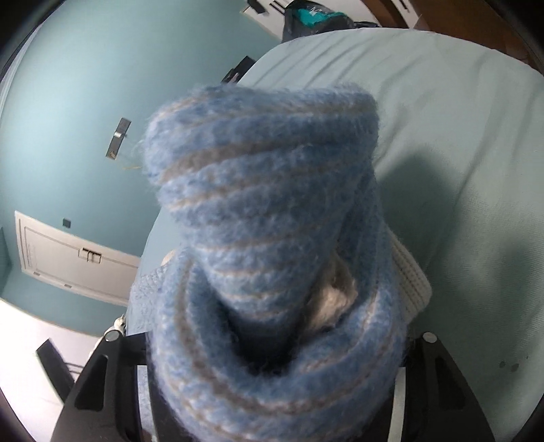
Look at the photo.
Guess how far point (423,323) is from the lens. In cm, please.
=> 9.6 centimeters
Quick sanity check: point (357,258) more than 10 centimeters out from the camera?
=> nope
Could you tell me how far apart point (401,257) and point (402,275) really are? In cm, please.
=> 0.9 centimeters
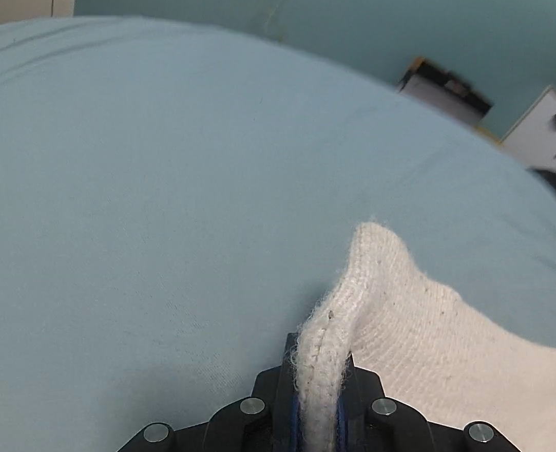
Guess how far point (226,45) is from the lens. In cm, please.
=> 40.7 centimeters
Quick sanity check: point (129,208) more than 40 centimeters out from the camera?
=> nope
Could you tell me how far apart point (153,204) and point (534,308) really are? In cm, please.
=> 43.6 centimeters
